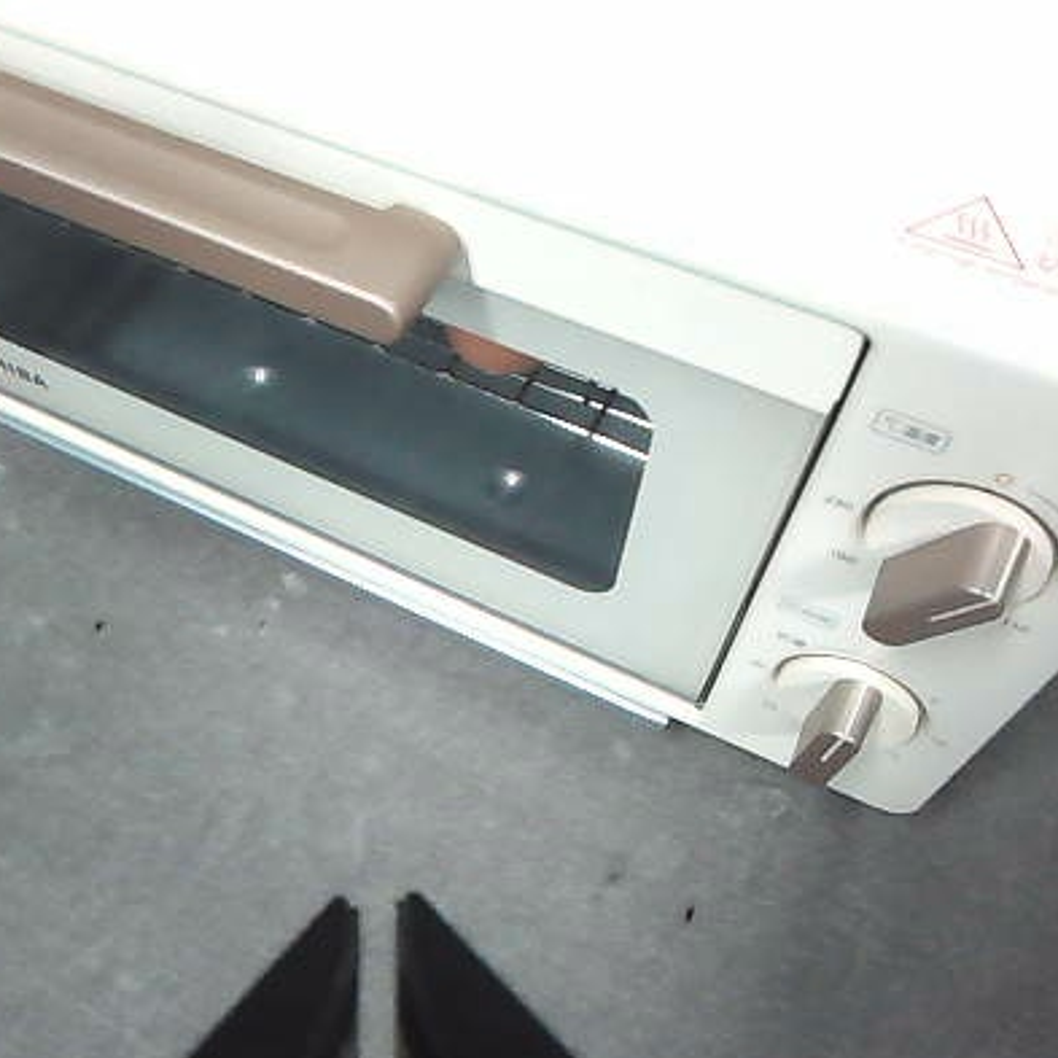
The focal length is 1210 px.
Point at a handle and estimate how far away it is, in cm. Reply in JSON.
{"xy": [162, 195], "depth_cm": 25.3}
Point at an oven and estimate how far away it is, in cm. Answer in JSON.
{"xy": [623, 162], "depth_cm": 23.0}
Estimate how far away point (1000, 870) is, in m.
0.366
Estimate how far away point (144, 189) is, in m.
0.254
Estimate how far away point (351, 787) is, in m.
0.390
